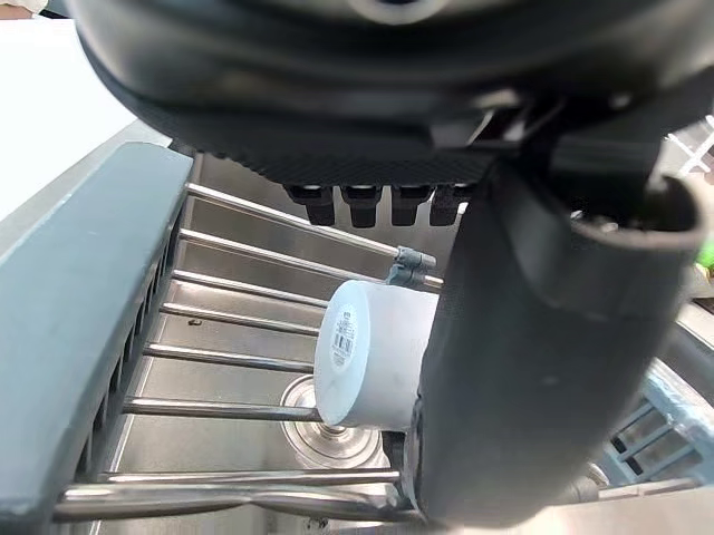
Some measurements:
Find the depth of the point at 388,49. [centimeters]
4.1cm.
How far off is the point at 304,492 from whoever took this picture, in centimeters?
11.2cm.
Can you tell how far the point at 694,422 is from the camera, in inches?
9.3in.
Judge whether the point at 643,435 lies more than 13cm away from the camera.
Yes.
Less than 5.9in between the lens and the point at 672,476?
No.
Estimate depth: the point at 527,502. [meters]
0.072m.
